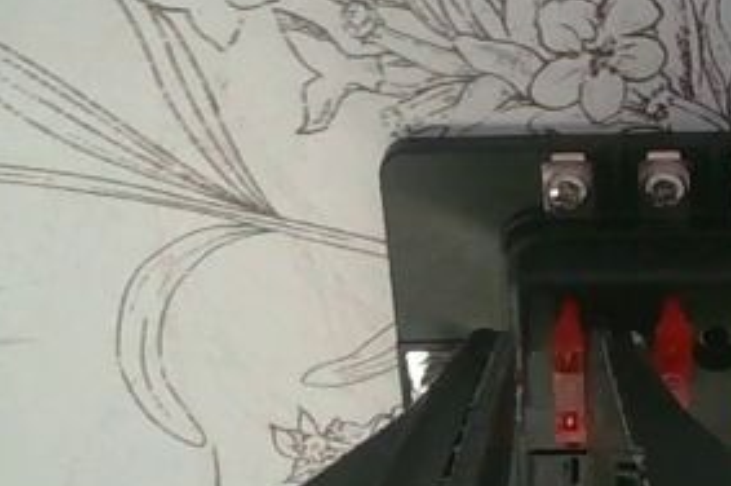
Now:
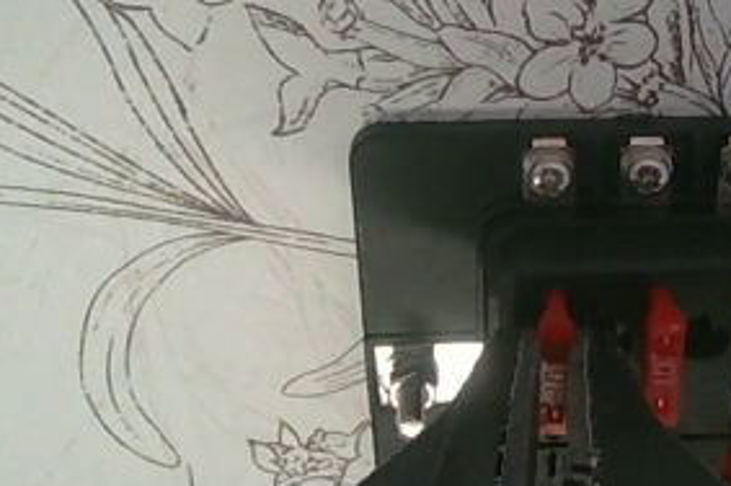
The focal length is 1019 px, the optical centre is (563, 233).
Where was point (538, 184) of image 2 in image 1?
[556, 196]
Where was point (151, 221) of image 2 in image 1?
[184, 210]
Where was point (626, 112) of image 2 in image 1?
[635, 125]
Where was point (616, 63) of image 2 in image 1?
[625, 76]
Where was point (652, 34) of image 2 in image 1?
[661, 49]
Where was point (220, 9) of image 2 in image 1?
[251, 12]
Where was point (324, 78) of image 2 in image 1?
[345, 81]
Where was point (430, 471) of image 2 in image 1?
on the gripper
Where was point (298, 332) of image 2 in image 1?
[317, 323]
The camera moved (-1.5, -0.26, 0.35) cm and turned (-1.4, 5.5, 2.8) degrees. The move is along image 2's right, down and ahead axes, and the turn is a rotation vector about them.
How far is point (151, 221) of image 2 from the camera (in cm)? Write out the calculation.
Match in image 1: (184, 210)
Lens distortion: small
Corrected for the turn = (184, 210) rotated by (1.4, -5.5, -2.8) degrees = (67, 205)
Parallax in x = 67 − 151 = -84 px
Pixels from centre = 67 − 563 = -496 px
Depth = (focal length × move right − pixels from centre × move ahead) / parallax = (1019 × (-1.5) − (-496) × 0.35) / (-84) = (-1528.5 − (-173.6)) / (-84) = -1354.9 / (-84) = 16.1 cm
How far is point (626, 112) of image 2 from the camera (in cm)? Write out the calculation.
Match in image 1: (635, 125)
Lens distortion: small
Corrected for the turn = (635, 125) rotated by (1.4, -5.5, -2.8) degrees = (531, 99)
Parallax in x = 531 − 626 = -95 px
Pixels from centre = 531 − 563 = -32 px
Depth = (focal length × move right − pixels from centre × move ahead) / parallax = (1019 × (-1.5) − (-32) × 0.35) / (-95) = (-1528.5 − (-11.2)) / (-95) = -1517.3 / (-95) = 16.0 cm
